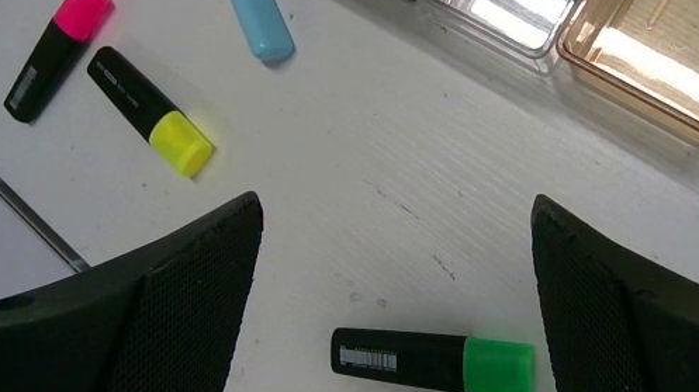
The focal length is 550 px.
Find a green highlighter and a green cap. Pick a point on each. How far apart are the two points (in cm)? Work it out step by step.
Green highlighter: pixel (456, 364), depth: about 26.4 cm
Green cap: pixel (499, 368), depth: about 25.9 cm
Gap in the image plane: about 2.0 cm
Depth gap = 26.4 - 25.9 = 0.5 cm
Total distance = sqrt(gap in the image plane^2 + depth gap^2) = sqrt(2.0^2 + 0.5^2) = 2.1 cm
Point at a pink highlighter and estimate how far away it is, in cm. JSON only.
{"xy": [62, 44], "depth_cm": 35.3}
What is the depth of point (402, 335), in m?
0.280
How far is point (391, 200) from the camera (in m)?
0.295
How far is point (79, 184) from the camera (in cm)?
36.1
